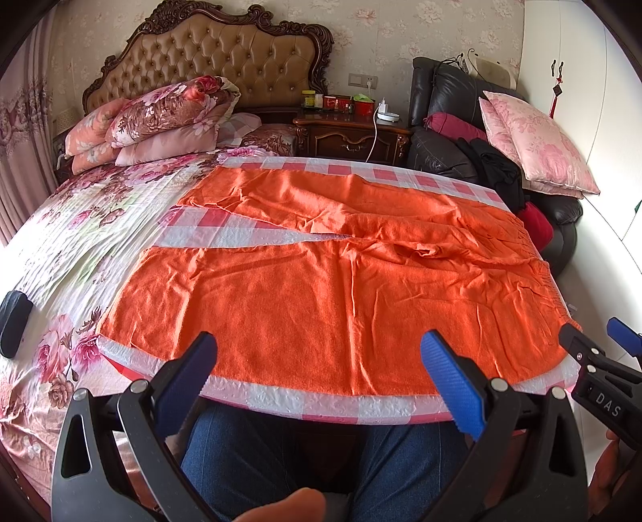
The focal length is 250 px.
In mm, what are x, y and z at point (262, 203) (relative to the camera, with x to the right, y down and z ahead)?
(-111, -118, 460)

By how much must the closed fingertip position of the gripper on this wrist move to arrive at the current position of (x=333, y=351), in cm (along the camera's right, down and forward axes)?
(1.5, 6.2, 13.5)

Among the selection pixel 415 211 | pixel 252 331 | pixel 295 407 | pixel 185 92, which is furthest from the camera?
pixel 185 92

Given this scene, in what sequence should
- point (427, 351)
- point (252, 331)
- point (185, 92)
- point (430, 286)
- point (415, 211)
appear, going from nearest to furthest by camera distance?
point (427, 351)
point (252, 331)
point (430, 286)
point (415, 211)
point (185, 92)

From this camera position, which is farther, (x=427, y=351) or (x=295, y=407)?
(x=295, y=407)

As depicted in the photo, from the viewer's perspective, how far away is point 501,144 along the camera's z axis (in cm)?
78.2

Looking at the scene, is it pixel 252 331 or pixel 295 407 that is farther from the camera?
pixel 252 331

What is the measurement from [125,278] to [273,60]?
1386 mm

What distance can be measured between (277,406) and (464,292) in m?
0.288

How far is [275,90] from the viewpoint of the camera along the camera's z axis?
1213mm

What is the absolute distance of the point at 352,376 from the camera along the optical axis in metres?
0.247

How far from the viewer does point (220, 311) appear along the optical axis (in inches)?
11.70

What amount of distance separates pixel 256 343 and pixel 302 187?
33.5cm

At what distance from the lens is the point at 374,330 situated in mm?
283

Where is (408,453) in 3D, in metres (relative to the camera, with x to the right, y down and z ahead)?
(0.119, 0.255, 0.248)

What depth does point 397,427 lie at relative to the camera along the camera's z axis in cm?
28.9

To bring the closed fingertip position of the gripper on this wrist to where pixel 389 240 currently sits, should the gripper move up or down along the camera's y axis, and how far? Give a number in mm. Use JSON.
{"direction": "up", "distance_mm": 73}

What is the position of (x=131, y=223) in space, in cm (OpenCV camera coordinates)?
(-61.5, -13.4, 62.4)

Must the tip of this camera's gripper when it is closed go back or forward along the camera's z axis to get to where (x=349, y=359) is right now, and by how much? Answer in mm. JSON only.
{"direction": "forward", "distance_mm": 129}

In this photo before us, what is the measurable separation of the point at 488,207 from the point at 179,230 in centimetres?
67.7

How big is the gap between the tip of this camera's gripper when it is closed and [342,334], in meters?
0.159

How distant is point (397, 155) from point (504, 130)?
57.9cm

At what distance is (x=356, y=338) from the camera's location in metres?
0.275

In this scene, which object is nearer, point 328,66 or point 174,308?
point 174,308

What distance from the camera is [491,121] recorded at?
0.822 meters

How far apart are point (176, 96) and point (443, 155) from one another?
3.780 ft

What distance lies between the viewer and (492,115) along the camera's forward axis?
811mm
